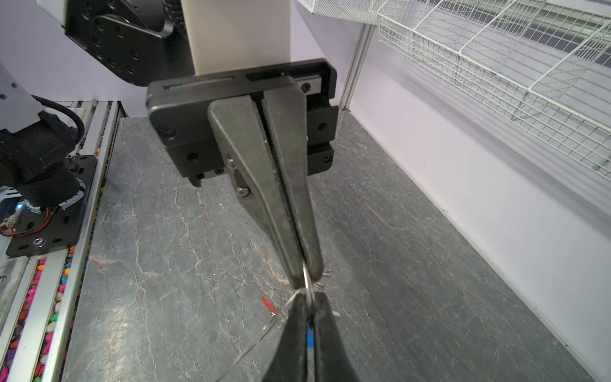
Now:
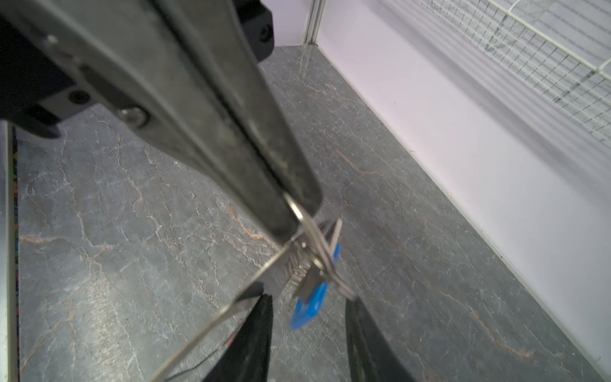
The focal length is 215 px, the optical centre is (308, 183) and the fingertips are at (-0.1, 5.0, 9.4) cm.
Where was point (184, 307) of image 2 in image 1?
[209, 346]
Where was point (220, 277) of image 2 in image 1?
[246, 319]
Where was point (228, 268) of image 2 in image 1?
[254, 311]
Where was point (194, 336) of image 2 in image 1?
[215, 380]
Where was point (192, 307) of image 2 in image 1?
[216, 348]
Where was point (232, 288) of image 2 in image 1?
[256, 333]
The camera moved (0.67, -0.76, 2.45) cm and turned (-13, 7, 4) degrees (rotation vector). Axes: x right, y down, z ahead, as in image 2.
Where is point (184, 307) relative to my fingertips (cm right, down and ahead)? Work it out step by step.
In image 1: (209, 346)
Lens distortion: small, but non-square pixels can throw off triangulation
Depth by eye: about 27.7 cm
Right of the camera: about -16.0 cm
Down from the camera: about 15.0 cm
Offset = (right, down, depth) - fingertips = (-16.0, 15.0, 27.7) - (-0.1, 5.0, 9.4) = (-15.9, 10.0, 18.3) cm
Between the fingers? no
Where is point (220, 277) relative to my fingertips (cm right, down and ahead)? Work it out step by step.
In image 1: (246, 319)
Lens distortion: small, but non-square pixels can throw off triangulation
Depth by eye: about 30.5 cm
Right of the camera: about -12.5 cm
Down from the camera: about 12.5 cm
Offset = (right, down, depth) - fingertips = (-12.5, 12.5, 30.5) - (-0.1, 5.0, 9.4) = (-12.4, 7.5, 21.1) cm
Between the fingers? no
